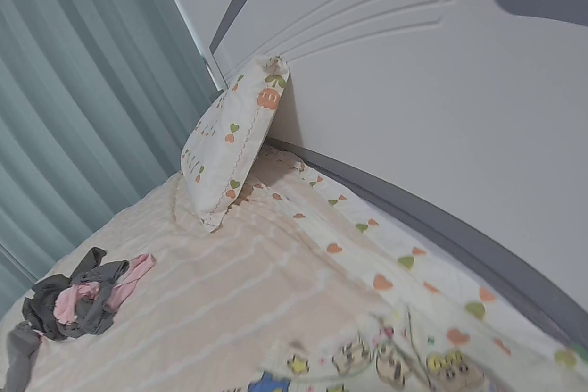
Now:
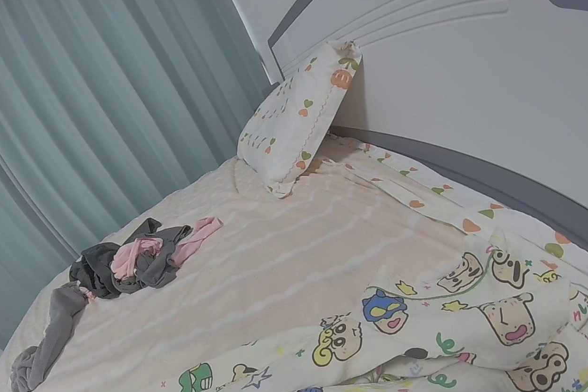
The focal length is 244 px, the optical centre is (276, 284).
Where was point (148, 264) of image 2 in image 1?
[86, 311]
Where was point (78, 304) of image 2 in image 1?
[33, 344]
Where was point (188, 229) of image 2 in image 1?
[126, 265]
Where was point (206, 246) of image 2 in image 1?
[140, 288]
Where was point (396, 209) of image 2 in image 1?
[308, 259]
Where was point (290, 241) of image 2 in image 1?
[210, 291]
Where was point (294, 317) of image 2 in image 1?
[203, 383]
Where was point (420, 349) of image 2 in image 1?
out of view
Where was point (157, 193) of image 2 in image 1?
[107, 209]
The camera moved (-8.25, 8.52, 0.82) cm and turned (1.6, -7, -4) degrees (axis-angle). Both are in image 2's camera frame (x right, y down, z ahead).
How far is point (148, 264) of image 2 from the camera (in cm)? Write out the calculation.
Match in image 1: (86, 311)
Lens distortion: too large to triangulate
Depth ~ 48.6 cm
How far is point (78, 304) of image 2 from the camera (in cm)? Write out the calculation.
Match in image 1: (33, 344)
Lens distortion: too large to triangulate
Depth ~ 59.5 cm
